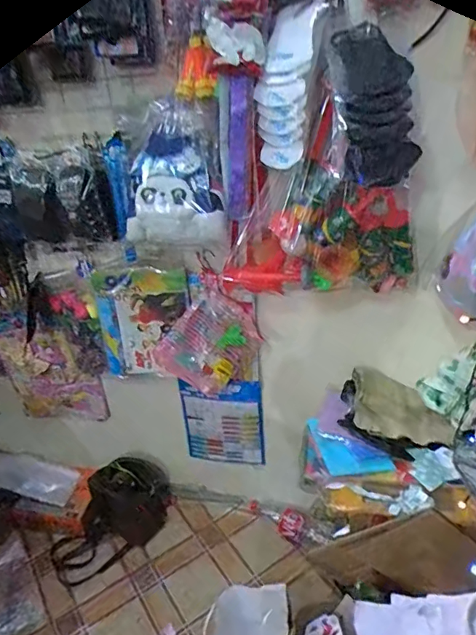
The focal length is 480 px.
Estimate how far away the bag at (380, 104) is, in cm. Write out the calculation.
Endpoints: (363, 22), (392, 186)
Real size ≈ 29.5 cm
Size in the image = √((392 - 363)² + (186 - 22)²) = 167 px
Distance = focal length · real size / size in the image = 480 · 29.5 / 167 = 84.8 cm
